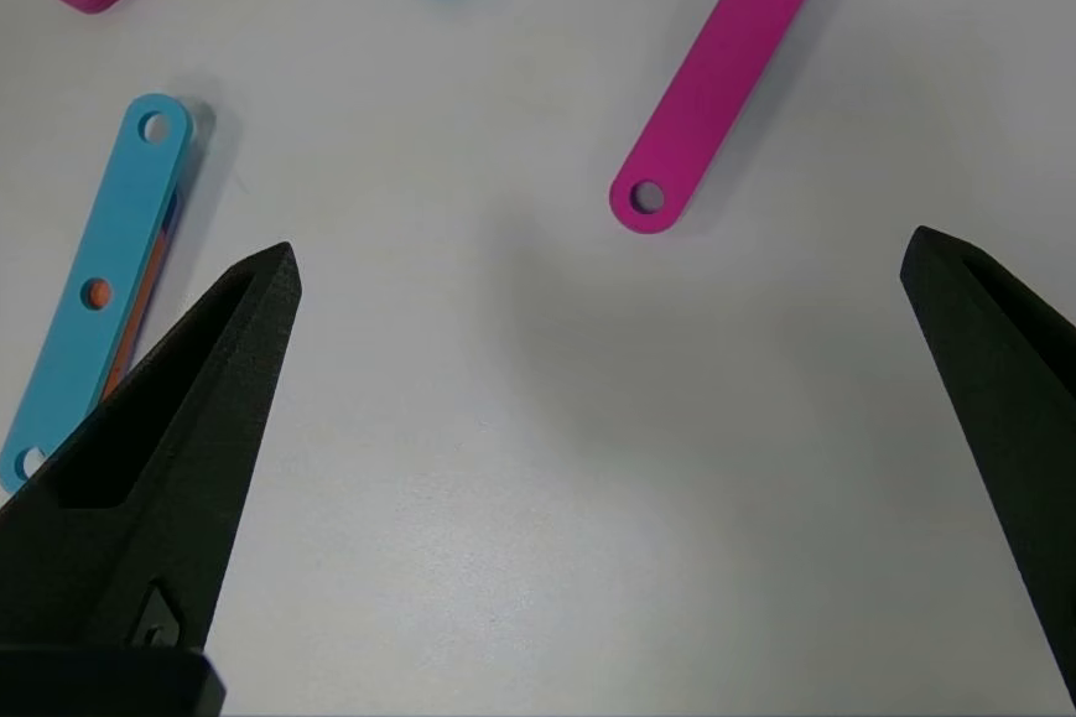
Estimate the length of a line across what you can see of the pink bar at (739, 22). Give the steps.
Actual span ≈ 2.0 cm
Opposite edges: (715, 8), (779, 45)
Span in the image = √((779 - 715)² + (45 - 8)²) = 74 px
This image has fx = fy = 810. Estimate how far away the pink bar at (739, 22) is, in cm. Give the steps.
Depth = focal length · actual span / span in the image = 810 · 2.0 / 74 = 21.9 cm
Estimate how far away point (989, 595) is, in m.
0.203
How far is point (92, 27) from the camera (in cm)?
24.8
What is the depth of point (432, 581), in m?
0.218
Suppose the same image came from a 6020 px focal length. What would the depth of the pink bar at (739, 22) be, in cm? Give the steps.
Depth = focal length · actual span / span in the image = 6020 · 2.0 / 74 = 162.7 cm
